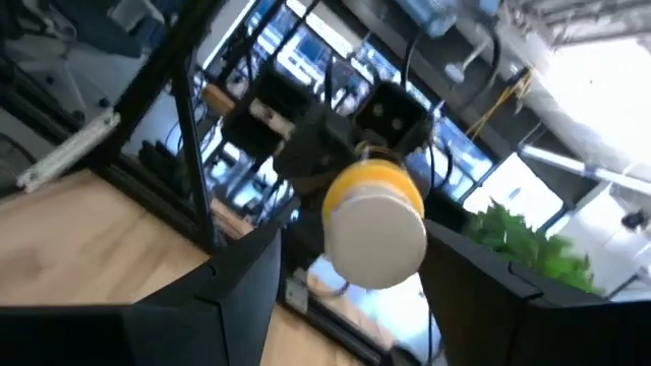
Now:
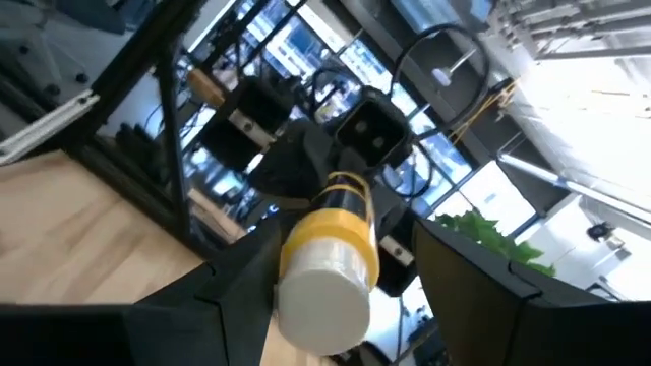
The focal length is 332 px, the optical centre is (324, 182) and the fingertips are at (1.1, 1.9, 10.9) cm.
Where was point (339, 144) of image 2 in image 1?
[358, 128]
